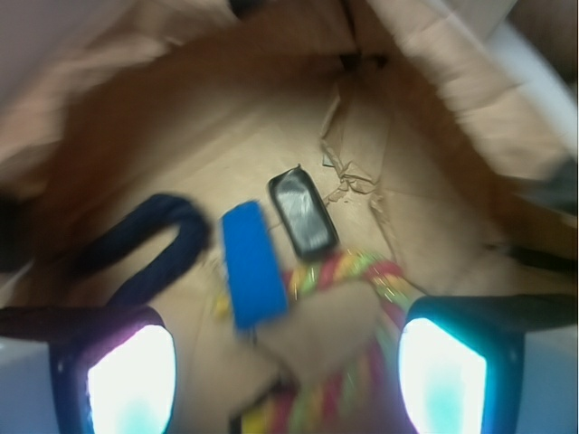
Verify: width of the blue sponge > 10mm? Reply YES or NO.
YES
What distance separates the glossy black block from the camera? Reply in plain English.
About 156mm from the camera.
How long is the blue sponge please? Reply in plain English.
I make the blue sponge about 67mm.
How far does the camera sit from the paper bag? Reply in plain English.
Roughly 96mm from the viewpoint.
